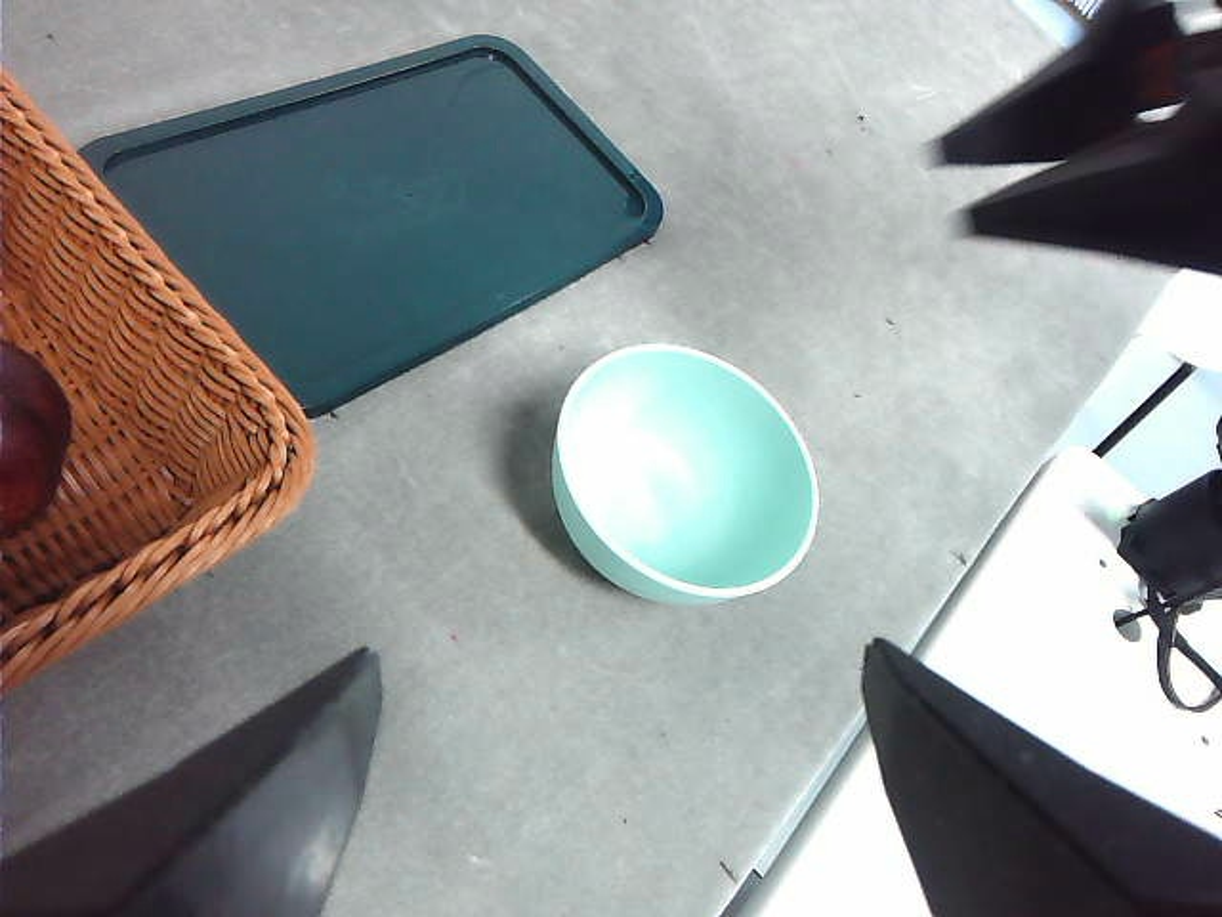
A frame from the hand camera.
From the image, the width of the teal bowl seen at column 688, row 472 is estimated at 120 mm.
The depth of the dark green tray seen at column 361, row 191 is 437 mm.
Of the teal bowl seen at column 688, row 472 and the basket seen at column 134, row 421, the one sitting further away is the teal bowl.
